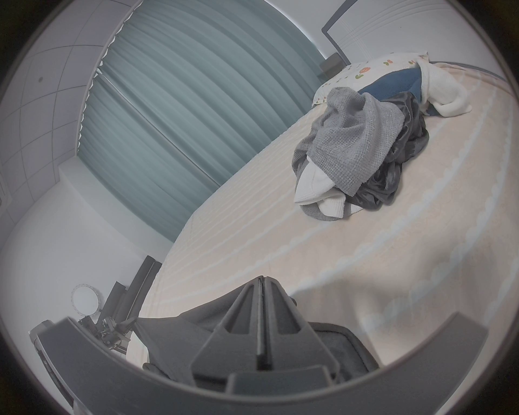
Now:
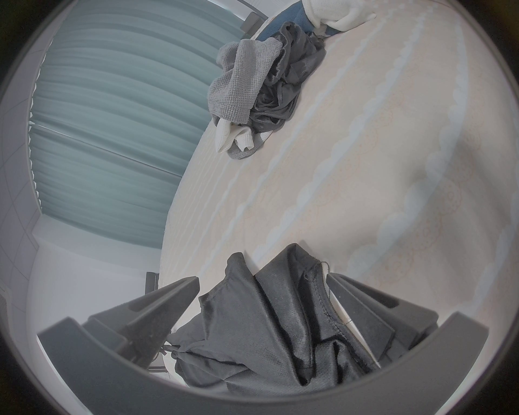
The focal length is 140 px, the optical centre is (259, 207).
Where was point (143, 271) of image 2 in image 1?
[144, 253]
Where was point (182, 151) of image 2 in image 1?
[229, 163]
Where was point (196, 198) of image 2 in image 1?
[237, 225]
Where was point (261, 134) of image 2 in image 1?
[352, 206]
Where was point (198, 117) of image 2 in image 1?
[255, 138]
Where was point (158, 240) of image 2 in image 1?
[173, 233]
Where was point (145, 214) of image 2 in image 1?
[170, 204]
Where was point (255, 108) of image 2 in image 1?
[367, 183]
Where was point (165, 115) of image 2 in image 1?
[225, 124]
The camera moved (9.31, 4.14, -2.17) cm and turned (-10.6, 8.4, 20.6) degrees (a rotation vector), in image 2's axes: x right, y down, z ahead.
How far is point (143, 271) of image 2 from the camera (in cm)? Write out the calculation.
Match in image 1: (144, 253)
Lens distortion: too large to triangulate
Estimated depth ≈ 177.1 cm
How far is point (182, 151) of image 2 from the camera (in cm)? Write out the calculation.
Match in image 1: (229, 163)
Lens distortion: too large to triangulate
Estimated depth ≈ 131.8 cm
